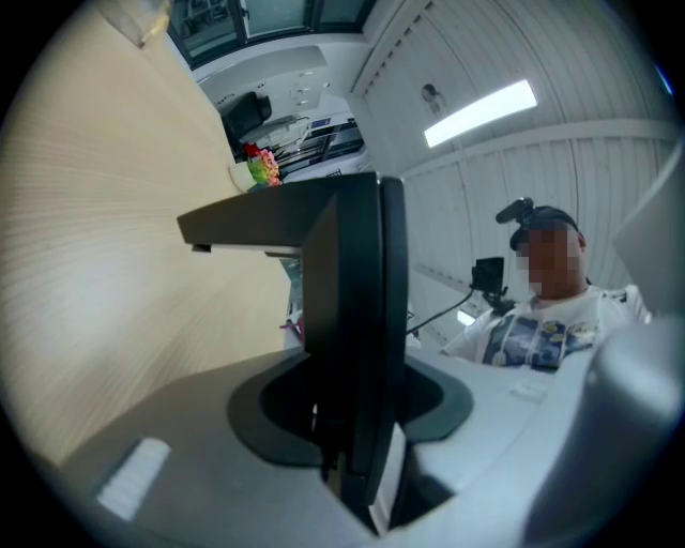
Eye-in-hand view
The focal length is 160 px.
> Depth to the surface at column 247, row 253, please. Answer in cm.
The range from the camera to the surface at column 247, row 253 is 44.4 cm.
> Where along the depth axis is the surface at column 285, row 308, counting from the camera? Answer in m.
The surface at column 285, row 308 lies at roughly 0.553 m from the camera.
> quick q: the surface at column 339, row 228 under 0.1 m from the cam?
yes
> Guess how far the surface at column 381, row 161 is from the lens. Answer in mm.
Relative to the camera, the surface at column 381, row 161 sits at a depth of 2552 mm.
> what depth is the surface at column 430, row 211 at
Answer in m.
The distance from the camera to the surface at column 430, row 211 is 2.282 m.
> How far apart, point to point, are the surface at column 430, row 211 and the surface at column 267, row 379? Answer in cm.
The distance separating the surface at column 430, row 211 and the surface at column 267, row 379 is roughly 279.6 cm.
